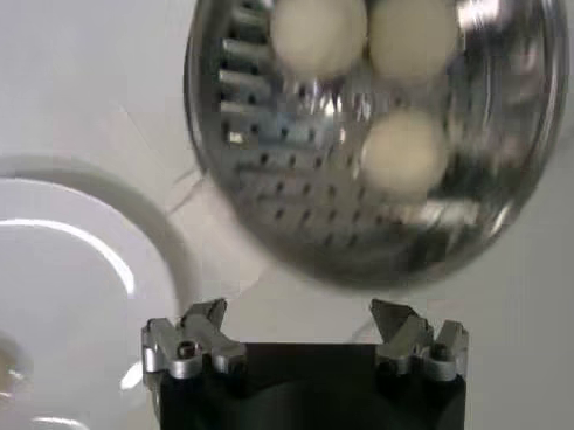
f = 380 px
the baozi at (405,150) depth (from camera): 31.5 cm
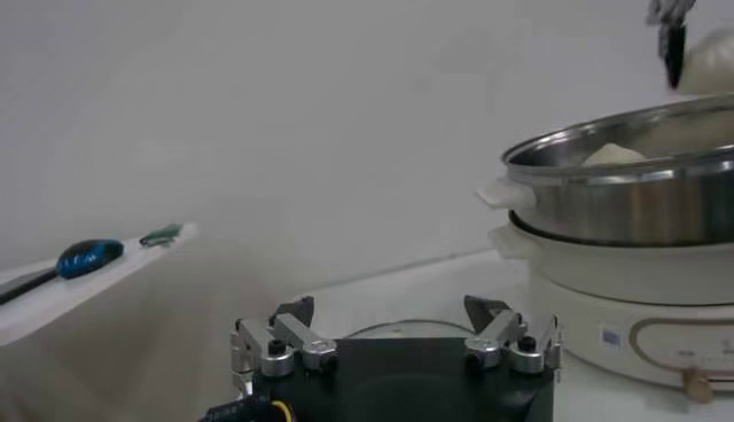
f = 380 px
the spot at (215,198) depth (from camera): 72.9 cm
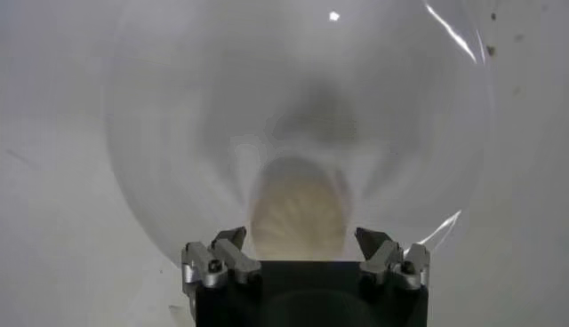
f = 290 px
the spot at (100,123) depth (from camera): 24.3 cm
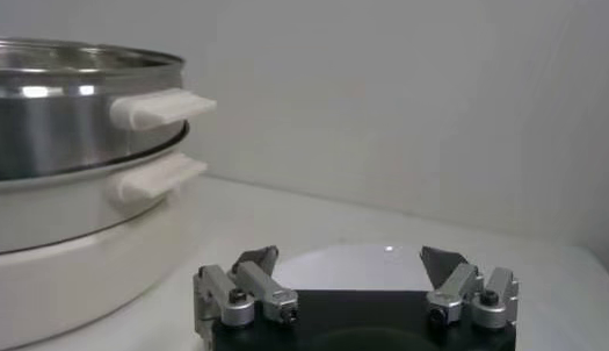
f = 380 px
the plate at (352,260) depth (from camera): 43.8 cm
